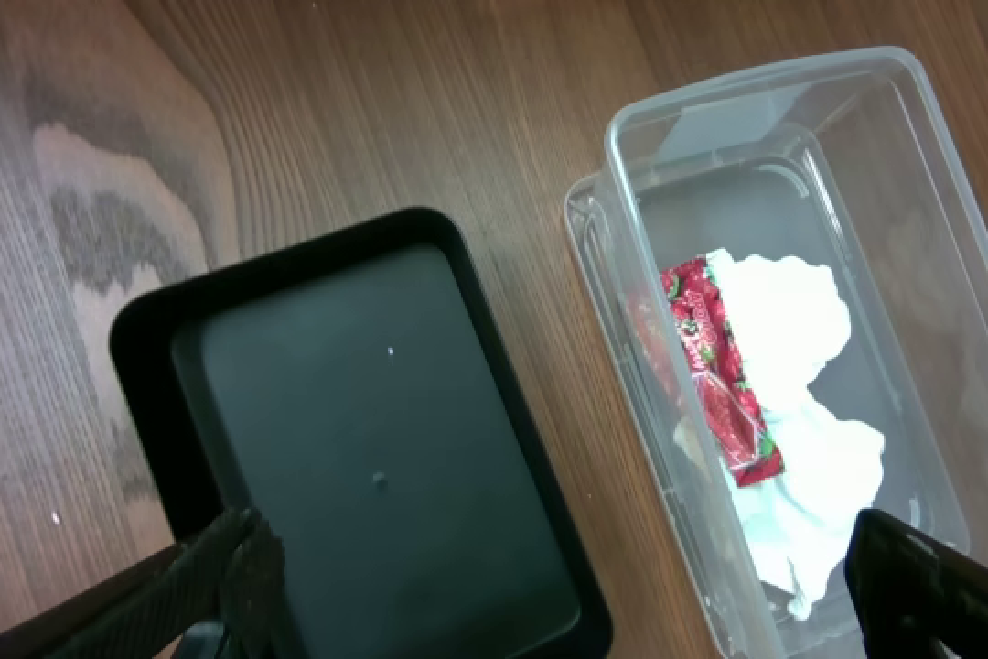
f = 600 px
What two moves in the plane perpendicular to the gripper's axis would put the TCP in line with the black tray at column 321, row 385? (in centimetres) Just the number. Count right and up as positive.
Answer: -14.3, -11.0
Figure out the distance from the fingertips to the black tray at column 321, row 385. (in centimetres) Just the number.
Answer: 29.0
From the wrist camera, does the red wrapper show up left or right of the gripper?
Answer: right
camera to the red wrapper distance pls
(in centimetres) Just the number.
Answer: 34.5
